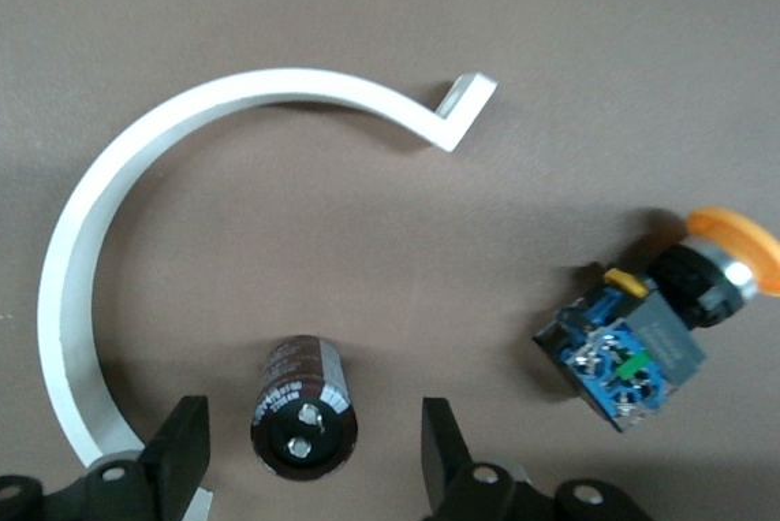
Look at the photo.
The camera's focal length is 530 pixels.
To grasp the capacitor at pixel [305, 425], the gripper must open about 27 mm.
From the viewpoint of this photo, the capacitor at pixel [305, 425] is 142 mm away.
